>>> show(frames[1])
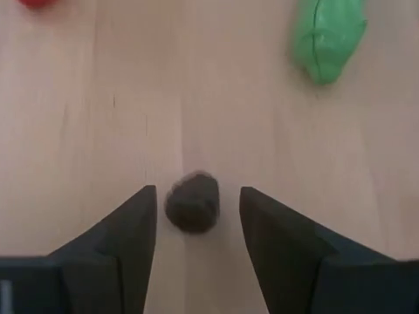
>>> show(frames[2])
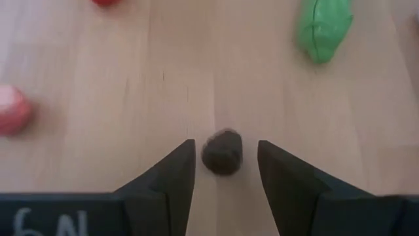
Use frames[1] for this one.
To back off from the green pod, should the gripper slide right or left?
left
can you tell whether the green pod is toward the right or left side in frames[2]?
right
